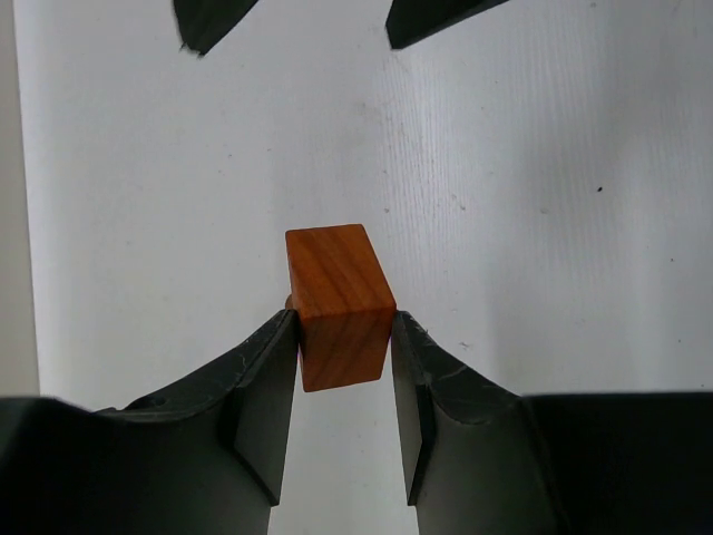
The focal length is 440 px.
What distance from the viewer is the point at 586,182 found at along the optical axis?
31.4 cm

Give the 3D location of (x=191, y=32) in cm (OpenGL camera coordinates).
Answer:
(-4.2, 5.9, -10.7)

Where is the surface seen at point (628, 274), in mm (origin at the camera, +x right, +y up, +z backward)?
(191, -1, -306)

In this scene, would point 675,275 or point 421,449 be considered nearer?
point 421,449

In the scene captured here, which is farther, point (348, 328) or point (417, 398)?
point (348, 328)

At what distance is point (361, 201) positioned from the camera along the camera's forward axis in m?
0.374

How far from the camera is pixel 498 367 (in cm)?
33.9

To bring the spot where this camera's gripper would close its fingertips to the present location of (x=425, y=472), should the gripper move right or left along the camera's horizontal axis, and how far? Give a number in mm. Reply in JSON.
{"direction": "right", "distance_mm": 17}

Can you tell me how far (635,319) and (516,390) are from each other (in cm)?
9.9

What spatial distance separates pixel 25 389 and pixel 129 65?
387 millimetres

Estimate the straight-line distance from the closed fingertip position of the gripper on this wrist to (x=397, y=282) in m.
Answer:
0.219

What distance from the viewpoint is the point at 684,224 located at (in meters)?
0.294

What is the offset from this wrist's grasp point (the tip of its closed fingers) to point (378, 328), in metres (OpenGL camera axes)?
(0.012, -0.001, 0.011)

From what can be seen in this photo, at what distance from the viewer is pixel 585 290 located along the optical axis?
31.6 centimetres

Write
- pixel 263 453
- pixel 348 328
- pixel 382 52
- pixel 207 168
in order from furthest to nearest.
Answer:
pixel 207 168 > pixel 382 52 > pixel 348 328 > pixel 263 453

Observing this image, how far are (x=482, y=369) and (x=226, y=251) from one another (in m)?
0.258

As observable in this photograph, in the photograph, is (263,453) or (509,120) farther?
(509,120)

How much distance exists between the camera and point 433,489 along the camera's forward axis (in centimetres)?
6.7

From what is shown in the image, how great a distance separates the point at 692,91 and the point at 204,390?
359 mm

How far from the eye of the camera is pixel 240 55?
41.2 centimetres

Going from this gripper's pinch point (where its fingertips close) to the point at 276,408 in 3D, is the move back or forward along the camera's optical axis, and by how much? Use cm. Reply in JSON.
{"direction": "back", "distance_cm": 3.8}

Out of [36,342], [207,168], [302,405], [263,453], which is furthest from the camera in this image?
[36,342]

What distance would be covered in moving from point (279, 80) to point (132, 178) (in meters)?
0.195

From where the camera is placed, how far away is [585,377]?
318 mm

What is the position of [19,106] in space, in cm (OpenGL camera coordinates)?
(-40.2, 19.8, -51.0)

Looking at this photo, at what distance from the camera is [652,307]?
0.991ft
